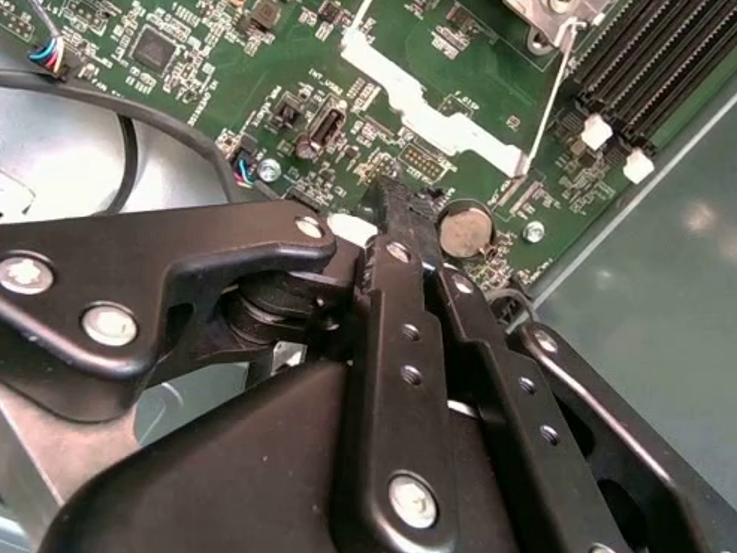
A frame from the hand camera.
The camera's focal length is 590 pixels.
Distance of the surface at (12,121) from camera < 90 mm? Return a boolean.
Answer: False
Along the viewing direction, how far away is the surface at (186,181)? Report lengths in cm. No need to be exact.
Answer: 22
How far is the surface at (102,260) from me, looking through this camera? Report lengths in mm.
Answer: 78
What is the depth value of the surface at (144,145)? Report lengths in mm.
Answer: 209
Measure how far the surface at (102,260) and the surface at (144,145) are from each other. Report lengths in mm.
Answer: 146
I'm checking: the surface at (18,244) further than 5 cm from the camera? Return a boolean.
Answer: True
